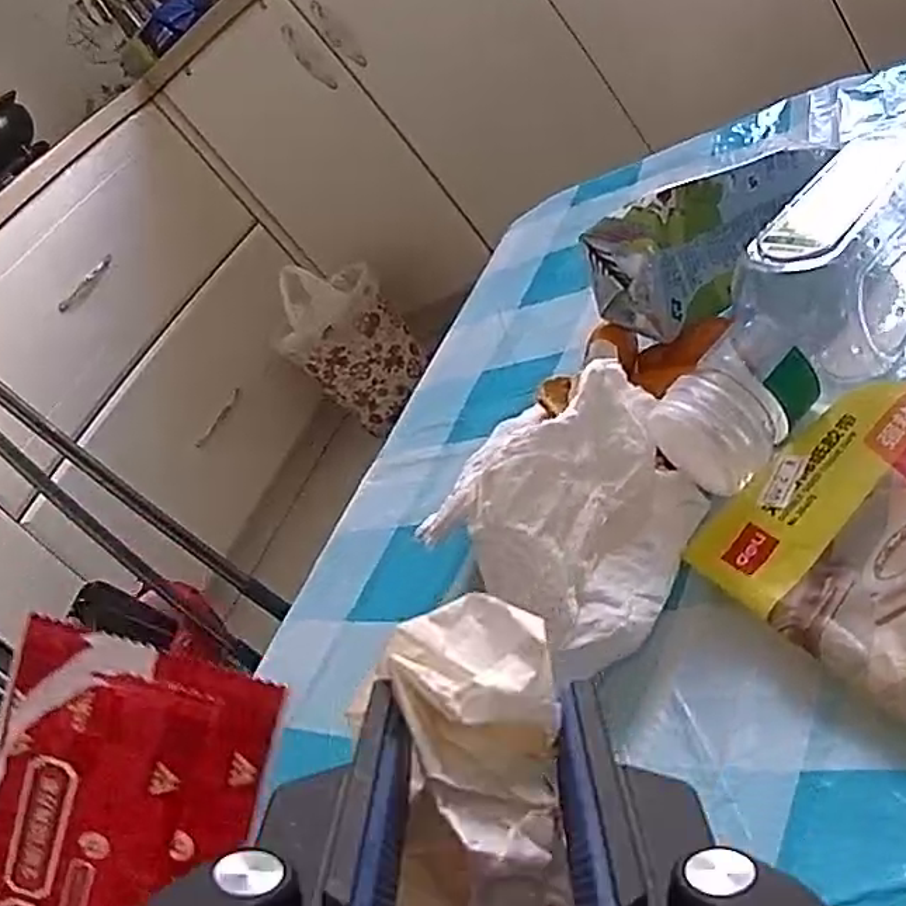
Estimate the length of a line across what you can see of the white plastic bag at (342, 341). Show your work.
True span ~ 17.8 cm
Edge pixels: (312, 377), (379, 300)
Span in the image = sqrt((379 - 312)**2 + (377 - 300)**2) = 102 px
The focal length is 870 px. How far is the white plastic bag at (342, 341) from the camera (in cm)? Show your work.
Depth = focal length * true span / span in the image = 870 * 17.8 / 102 = 151.8 cm
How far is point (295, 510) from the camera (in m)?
1.577
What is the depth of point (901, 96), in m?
0.407
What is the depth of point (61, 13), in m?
1.746
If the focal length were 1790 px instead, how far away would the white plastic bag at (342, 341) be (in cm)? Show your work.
Depth = focal length * true span / span in the image = 1790 * 17.8 / 102 = 312.4 cm
